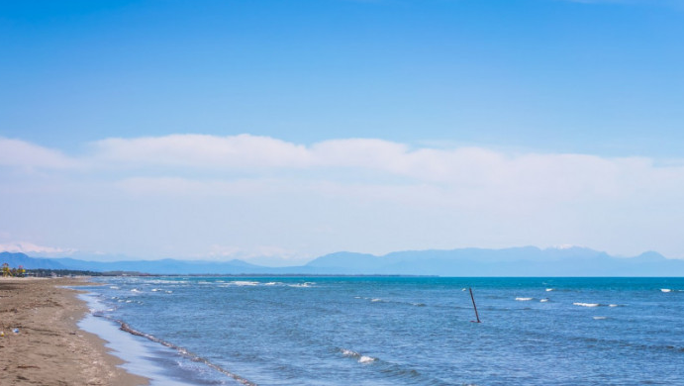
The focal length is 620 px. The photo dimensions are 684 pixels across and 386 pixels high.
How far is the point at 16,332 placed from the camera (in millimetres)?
24031

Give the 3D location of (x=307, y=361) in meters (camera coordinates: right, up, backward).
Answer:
(-1.39, -6.73, -24.21)

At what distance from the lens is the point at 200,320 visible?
42914 mm

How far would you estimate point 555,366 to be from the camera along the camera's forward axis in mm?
24801

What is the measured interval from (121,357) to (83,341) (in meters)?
3.98

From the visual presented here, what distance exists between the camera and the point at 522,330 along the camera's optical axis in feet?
134

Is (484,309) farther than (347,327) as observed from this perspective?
Yes

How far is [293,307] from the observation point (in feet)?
200

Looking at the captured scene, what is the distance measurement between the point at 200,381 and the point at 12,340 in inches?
308

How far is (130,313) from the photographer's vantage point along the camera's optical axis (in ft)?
159

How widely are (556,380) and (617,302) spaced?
67433 millimetres

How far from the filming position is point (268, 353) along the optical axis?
2613cm

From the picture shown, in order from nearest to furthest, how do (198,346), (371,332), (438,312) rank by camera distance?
(198,346) → (371,332) → (438,312)

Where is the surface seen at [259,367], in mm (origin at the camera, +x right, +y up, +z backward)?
(-3064, -6518, -22500)

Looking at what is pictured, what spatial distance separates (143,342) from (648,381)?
2075 cm

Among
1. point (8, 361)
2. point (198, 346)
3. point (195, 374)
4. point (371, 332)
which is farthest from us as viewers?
point (371, 332)

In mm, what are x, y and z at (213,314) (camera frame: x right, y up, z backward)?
(-10427, -9841, -48817)

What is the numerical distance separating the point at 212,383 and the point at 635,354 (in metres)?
20.3

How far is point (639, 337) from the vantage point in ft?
121

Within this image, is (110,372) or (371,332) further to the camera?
(371,332)

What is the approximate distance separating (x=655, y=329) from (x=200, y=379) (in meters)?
35.3

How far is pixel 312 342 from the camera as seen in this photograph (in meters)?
30.4

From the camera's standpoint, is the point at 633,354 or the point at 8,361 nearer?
the point at 8,361
